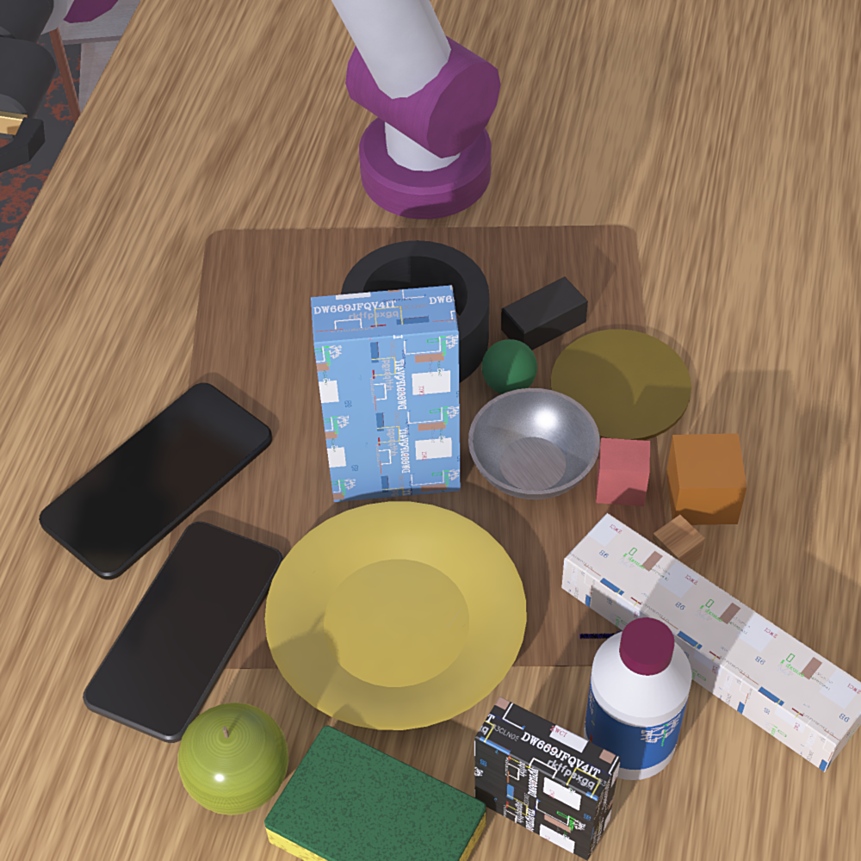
A straight line from the phone near (155, 480) to the bottle near (638, 697) would be 0.39 metres long.
A straight line from the cube near (680, 541) to the sponge near (370, 808) would be 0.27 metres long.
A straight line from the point at (789, 746) to the point at (672, 488) would be 0.19 metres long.
